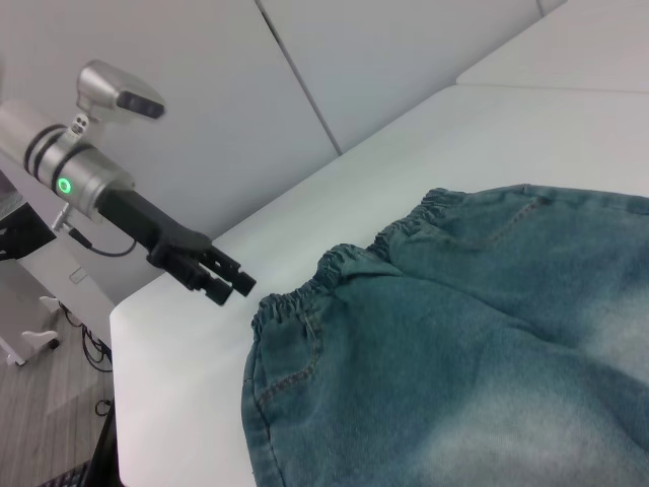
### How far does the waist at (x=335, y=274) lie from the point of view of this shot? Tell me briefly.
From the lens, the waist at (x=335, y=274) is about 58.2 cm away.

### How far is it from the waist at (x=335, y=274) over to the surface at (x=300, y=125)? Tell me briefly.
distance from the waist at (x=335, y=274) to the surface at (x=300, y=125) is roughly 34.7 cm

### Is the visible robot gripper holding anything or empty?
Empty

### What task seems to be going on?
Handling a garment

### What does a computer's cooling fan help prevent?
Overheating

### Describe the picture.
A robot arm with a black gripper and a green light reaches over a white table where a blue denim garment with an elastic waist is lying.

